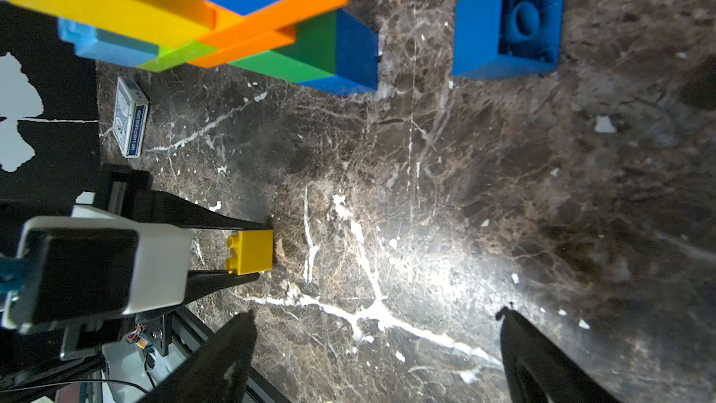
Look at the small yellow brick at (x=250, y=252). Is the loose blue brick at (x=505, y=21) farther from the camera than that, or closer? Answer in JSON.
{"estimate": "closer"}
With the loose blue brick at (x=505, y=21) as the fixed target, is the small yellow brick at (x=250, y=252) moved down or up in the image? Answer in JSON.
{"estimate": "up"}
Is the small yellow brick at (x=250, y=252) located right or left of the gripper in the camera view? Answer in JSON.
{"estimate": "left"}
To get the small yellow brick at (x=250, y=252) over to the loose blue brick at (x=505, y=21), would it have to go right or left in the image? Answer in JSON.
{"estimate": "right"}
